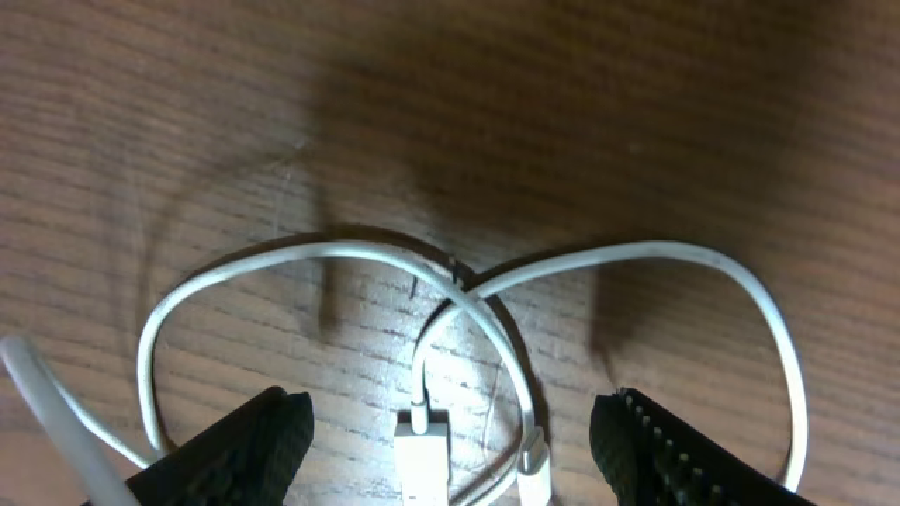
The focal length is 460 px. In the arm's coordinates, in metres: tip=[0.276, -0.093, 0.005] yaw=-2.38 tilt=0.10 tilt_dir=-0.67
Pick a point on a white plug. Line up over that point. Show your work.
White plug: at (419, 449)
Spot straight below the gripper: (450, 371)
Error right in the picture ≈ -0.008 m
Error up in the picture ≈ -0.023 m
Picture right, in the arm's axes = (cos(yaw), sin(yaw)) = (cos(-2.38), sin(-2.38)) = (-0.724, -0.690)
Picture up, in the arm's axes = (-sin(yaw), cos(yaw)) = (0.690, -0.724)
Move = error right × picture right + error up × picture up = -0.008 × (-0.724, -0.690) + (-0.023) × (0.690, -0.724) = (-0.010, 0.022) m
Target = tip + move = (0.276, -0.093) + (-0.010, 0.022) = (0.266, -0.071) m
Distance to move = √((-0.010)² + 0.022²) = 0.024 m
Lined up already (within 0.02 m)? 0.024 ≥ 0.02, so no
